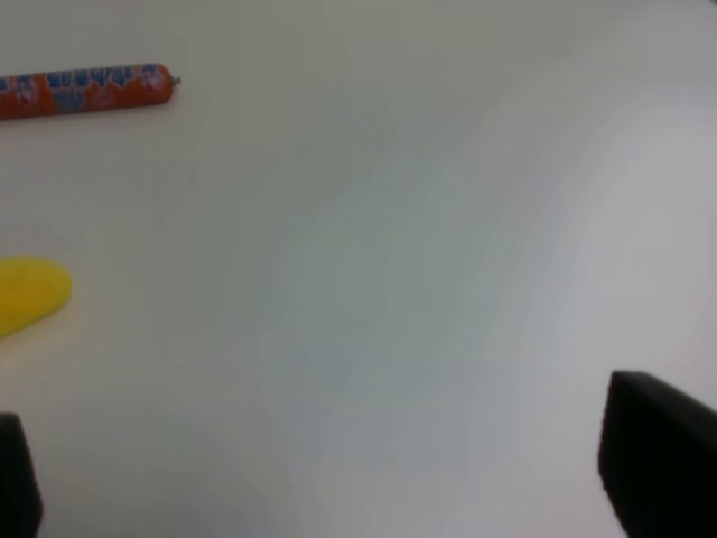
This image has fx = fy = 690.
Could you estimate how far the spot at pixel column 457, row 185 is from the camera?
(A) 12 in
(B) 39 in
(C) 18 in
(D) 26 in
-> C
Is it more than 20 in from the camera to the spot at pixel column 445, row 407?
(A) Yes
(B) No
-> B
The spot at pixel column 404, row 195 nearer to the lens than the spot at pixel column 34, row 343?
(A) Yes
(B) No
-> B
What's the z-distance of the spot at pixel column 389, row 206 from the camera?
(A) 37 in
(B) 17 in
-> B
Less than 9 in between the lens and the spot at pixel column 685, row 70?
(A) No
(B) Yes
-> A
